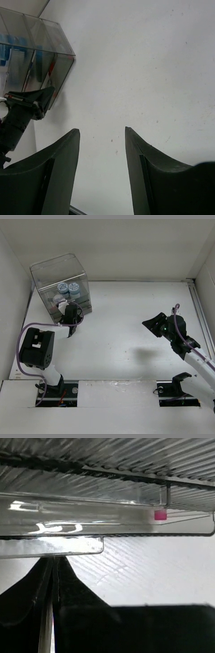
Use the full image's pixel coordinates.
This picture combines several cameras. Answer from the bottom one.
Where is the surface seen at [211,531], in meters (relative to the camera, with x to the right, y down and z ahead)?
(0.095, -0.014, 0.272)

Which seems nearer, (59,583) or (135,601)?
(59,583)

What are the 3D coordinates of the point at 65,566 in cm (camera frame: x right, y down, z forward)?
(-1.8, 0.9, 12.1)

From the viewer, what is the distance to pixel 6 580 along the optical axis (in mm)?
171

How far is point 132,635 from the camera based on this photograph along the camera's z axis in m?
0.033

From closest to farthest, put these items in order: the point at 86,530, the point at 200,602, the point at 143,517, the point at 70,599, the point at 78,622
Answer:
1. the point at 78,622
2. the point at 70,599
3. the point at 86,530
4. the point at 143,517
5. the point at 200,602

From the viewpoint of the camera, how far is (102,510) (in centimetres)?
19.8

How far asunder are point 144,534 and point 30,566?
3.78 inches

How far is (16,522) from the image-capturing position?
164 millimetres

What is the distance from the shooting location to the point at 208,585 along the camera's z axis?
0.887 ft

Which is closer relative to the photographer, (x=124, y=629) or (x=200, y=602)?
(x=124, y=629)

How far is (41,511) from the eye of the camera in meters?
0.171

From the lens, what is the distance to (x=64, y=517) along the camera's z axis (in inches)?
7.09

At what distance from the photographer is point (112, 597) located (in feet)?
0.705

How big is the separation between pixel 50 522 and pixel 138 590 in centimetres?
9.5

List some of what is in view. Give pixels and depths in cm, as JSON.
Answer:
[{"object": "low drawer", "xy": [32, 546], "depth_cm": 17.6}]

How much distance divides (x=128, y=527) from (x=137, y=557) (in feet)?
0.088

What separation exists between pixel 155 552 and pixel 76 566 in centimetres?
7.3
